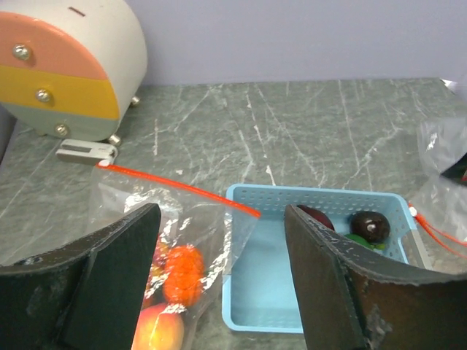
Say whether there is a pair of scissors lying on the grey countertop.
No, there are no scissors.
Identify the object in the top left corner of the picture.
a white, orange and yellow rounded container
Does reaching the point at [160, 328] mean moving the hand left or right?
left
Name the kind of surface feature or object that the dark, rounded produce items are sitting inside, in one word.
bin
